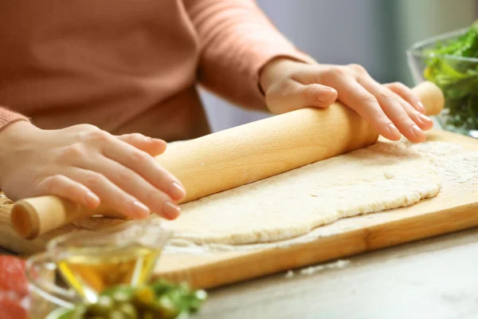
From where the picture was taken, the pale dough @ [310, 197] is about 82.1 cm away.
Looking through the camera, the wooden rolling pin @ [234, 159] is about 86.0 cm away.
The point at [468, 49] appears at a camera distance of 107.1 cm.
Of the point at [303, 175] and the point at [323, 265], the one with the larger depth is the point at [303, 175].
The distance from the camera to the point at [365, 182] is 84.9 cm.
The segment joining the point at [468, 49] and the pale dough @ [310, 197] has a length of 34.4 cm.
